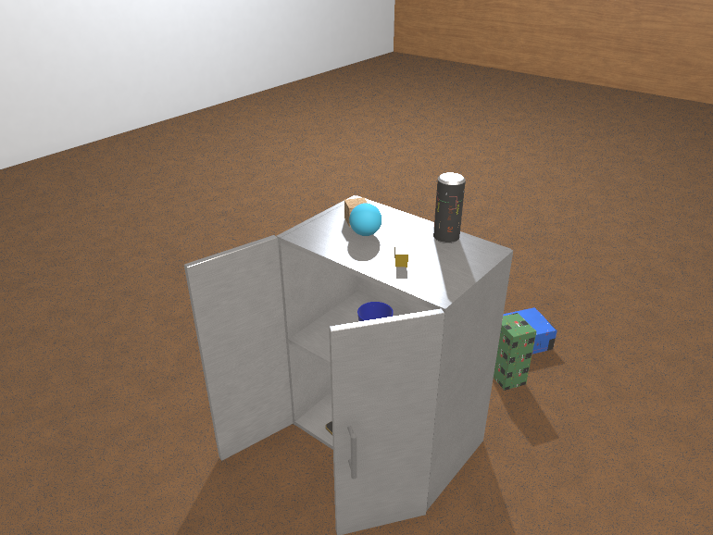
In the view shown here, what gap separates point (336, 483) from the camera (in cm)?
114.6

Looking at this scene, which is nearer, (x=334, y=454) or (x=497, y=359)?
(x=334, y=454)

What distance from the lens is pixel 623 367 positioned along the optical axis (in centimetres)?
167.5

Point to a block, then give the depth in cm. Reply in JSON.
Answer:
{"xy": [401, 254], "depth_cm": 110.0}

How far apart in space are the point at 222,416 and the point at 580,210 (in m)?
1.81

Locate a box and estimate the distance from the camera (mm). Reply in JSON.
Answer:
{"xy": [514, 352], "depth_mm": 1529}

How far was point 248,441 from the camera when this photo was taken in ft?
4.68

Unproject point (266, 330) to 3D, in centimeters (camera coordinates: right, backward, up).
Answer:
(-19.8, -130.5, -13.9)

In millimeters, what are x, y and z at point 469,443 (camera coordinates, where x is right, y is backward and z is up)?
(262, -1371, -408)

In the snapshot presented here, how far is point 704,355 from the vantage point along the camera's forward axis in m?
1.72

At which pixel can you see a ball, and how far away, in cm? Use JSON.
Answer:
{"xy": [365, 219], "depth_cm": 117.2}

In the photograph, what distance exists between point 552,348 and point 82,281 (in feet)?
5.13

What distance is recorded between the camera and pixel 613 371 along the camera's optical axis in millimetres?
1659

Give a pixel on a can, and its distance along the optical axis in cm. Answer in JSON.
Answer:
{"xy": [448, 207], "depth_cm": 114.2}

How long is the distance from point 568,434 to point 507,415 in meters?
0.15

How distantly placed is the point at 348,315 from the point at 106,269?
3.670 feet

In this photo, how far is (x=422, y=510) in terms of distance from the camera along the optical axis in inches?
49.72

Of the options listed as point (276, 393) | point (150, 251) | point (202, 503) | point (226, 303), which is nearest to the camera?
point (226, 303)

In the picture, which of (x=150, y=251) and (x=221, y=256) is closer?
(x=221, y=256)

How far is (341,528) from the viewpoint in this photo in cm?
122.2

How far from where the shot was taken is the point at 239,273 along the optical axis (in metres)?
1.19
